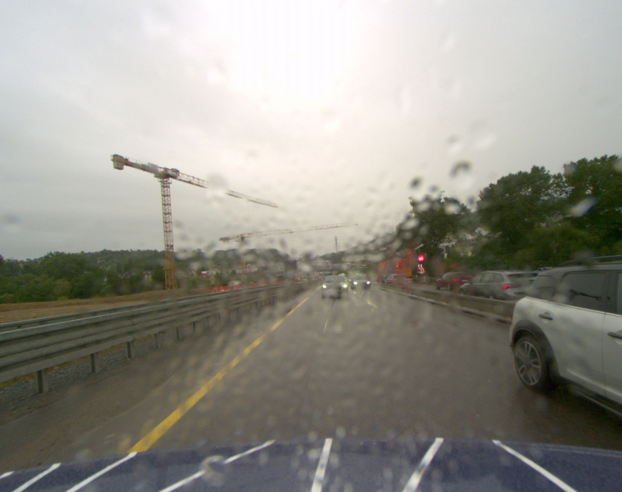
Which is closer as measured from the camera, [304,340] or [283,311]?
[304,340]

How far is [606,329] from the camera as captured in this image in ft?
9.04

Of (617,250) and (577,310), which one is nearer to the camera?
(577,310)

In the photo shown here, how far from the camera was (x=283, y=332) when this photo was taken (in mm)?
9637

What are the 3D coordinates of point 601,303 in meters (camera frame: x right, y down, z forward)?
(2.75, 0.54, 2.89)

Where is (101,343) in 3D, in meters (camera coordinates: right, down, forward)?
(-3.74, 1.78, 5.96)

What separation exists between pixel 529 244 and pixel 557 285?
279ft

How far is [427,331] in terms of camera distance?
8.63 m

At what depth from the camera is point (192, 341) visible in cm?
908

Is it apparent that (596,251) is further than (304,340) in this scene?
Yes

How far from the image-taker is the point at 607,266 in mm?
55796

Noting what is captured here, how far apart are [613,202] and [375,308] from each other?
72.4 m

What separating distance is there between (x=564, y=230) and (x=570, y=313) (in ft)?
238

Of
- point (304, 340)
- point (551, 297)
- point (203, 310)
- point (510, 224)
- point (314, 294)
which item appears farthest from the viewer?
point (510, 224)

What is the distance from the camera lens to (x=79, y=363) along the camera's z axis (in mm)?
5391

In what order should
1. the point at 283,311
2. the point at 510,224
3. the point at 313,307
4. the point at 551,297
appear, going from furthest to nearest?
the point at 510,224
the point at 313,307
the point at 283,311
the point at 551,297

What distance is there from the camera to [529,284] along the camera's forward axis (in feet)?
13.3

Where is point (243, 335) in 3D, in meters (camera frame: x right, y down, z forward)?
(-1.93, 2.61, 9.35)

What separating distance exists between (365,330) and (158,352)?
5378mm

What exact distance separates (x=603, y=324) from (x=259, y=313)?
1357 centimetres

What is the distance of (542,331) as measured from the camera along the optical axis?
3449 millimetres

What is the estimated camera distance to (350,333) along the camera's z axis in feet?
29.0

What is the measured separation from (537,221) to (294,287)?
64800mm
